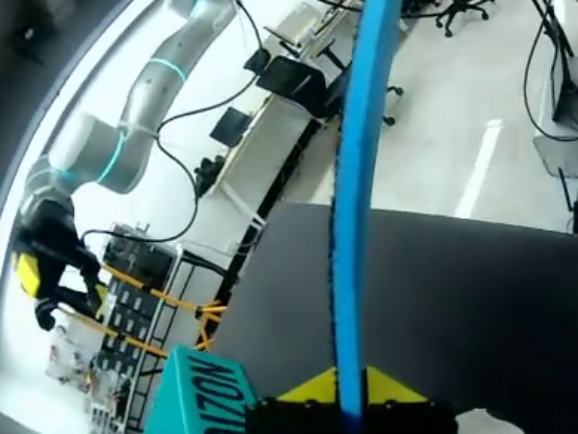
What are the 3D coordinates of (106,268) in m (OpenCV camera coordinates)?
(-1.399, 0.326, 2.056)

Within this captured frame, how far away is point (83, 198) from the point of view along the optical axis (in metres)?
2.490

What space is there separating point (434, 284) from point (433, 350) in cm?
7.9

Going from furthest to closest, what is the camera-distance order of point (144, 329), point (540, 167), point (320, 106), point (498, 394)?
point (144, 329) → point (320, 106) → point (540, 167) → point (498, 394)

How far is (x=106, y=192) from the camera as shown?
8.445 ft

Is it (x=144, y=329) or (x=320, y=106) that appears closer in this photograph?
(x=320, y=106)

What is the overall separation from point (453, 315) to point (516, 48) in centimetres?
205.4

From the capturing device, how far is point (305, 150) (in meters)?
3.373

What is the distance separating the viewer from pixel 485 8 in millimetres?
1908

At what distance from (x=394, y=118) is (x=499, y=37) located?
1.043 m

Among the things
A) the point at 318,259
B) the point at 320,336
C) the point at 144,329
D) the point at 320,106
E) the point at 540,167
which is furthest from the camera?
the point at 144,329

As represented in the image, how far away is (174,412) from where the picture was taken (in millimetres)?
587

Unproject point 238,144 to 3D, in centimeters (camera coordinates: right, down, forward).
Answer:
(-43.6, -60.8, 258.0)

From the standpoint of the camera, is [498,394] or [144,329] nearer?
[498,394]

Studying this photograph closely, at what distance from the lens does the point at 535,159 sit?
1.008 m

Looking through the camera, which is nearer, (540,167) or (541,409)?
(541,409)

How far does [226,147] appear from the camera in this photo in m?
2.926

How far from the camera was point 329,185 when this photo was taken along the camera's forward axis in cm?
247.5

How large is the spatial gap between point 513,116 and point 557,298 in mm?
1463

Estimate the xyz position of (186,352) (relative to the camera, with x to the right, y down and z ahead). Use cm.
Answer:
(-21.5, 26.0, 56.2)

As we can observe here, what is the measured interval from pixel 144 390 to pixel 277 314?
307.5 centimetres

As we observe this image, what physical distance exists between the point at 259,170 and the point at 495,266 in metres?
3.066

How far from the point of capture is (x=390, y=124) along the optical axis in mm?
2122
